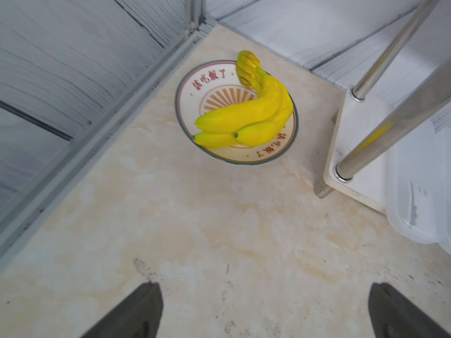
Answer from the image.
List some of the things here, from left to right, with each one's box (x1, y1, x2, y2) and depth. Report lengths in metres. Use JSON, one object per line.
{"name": "white patterned plate", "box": [175, 60, 298, 165], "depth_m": 0.378}
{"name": "yellow banana bunch", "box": [194, 51, 293, 149], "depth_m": 0.306}
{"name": "translucent plastic container", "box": [386, 121, 445, 244], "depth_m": 0.288}

